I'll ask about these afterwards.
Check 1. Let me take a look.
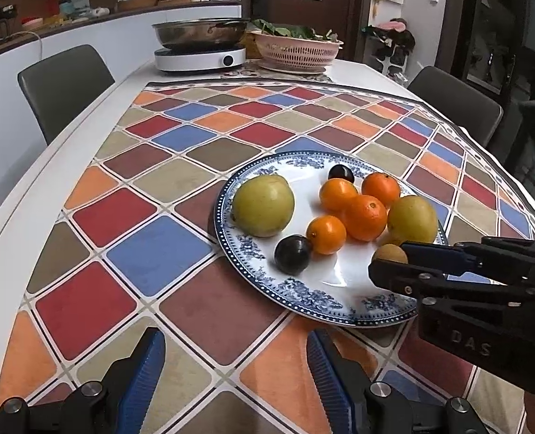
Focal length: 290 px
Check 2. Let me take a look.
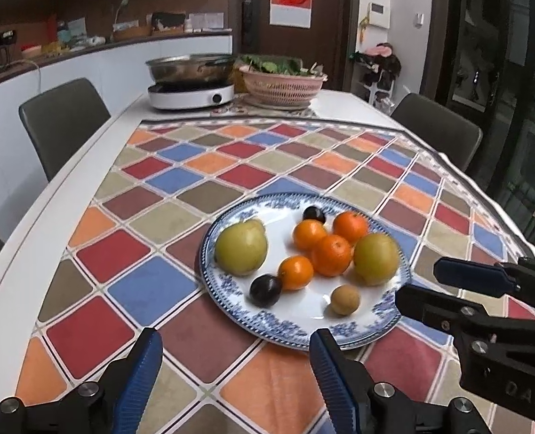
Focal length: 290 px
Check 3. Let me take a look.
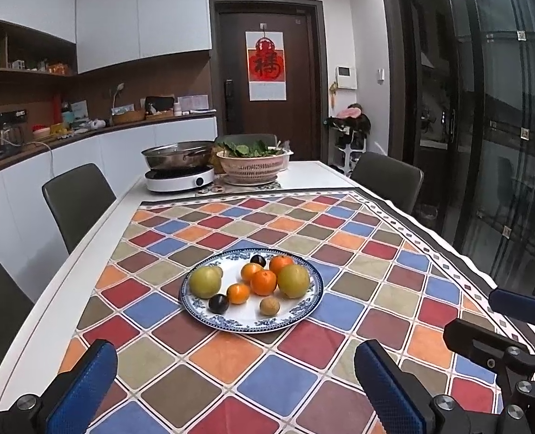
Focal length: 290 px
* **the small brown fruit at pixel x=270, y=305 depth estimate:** 37.5 centimeters.
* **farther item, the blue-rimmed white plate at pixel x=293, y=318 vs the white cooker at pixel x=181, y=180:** The white cooker.
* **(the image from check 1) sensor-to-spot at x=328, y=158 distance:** 33.0 centimeters.
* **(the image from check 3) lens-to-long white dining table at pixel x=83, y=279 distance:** 46.0 centimeters.
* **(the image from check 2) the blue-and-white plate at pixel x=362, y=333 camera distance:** 21.5 centimeters.
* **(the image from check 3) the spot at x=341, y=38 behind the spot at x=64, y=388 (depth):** 214.0 centimeters.
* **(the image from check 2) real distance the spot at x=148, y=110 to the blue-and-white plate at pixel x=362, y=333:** 80.3 centimeters.
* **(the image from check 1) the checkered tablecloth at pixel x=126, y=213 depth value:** 25.4 centimeters.
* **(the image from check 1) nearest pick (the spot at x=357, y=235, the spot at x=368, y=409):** The spot at x=368, y=409.
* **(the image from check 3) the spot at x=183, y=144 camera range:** 109.2 centimeters.
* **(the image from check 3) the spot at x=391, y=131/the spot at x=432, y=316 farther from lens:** The spot at x=391, y=131.
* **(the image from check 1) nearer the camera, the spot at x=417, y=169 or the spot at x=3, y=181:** The spot at x=417, y=169.
